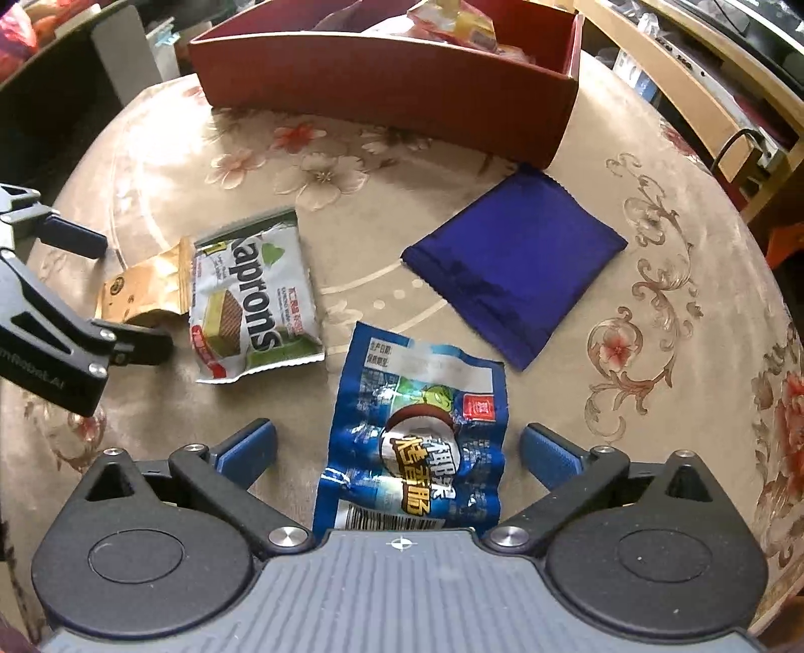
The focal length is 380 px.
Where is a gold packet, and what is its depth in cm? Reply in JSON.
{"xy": [155, 287], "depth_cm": 16.7}
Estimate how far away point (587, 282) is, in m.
0.170
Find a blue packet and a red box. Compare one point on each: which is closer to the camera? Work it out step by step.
Blue packet: pixel (420, 420), depth ≈ 13.6 cm
Red box: pixel (473, 98), depth ≈ 17.9 cm
Compare the depths: 13.6 < 17.9
Closer to the camera: blue packet
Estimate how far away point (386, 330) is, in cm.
16.6
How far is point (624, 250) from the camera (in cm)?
18.3
